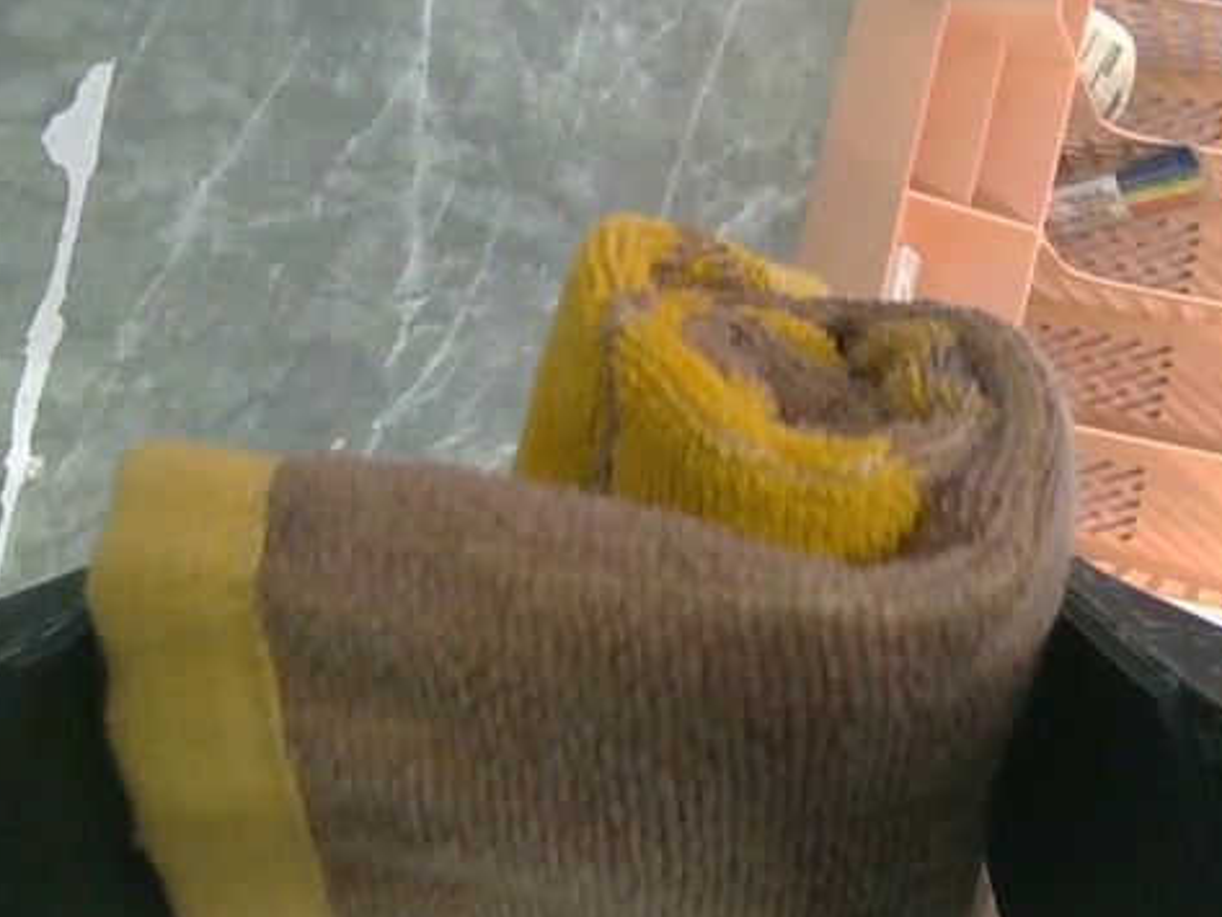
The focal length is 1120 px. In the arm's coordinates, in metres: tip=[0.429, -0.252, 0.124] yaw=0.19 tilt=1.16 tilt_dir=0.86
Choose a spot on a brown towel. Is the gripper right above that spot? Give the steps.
Brown towel: pixel (551, 734)
Going straight down, the gripper lands at: (74, 375)
Error right in the picture ≈ -0.058 m (as if seen from straight overhead; perspective puts the point's pixel right of the landing spot)
Error up in the picture ≈ 0.008 m (as if seen from straight overhead; perspective puts the point's pixel below the landing spot)
Picture right, in the arm's axes = (cos(yaw), sin(yaw)) = (cos(0.19), sin(0.19)) = (0.982, 0.189)
Picture up, in the arm's axes = (-sin(yaw), cos(yaw)) = (-0.189, 0.982)
Move = error right × picture right + error up × picture up = -0.058 × (0.982, 0.189) + 0.008 × (-0.189, 0.982) = (-0.058, -0.003) m
Goal = tip + move = (0.429, -0.252) + (-0.058, -0.003) = (0.371, -0.255) m
Length of the move = √((-0.058)² + (-0.003)²) = 0.058 m
Lined up (within 0.02 m)? 0.058 ≥ 0.02, so no
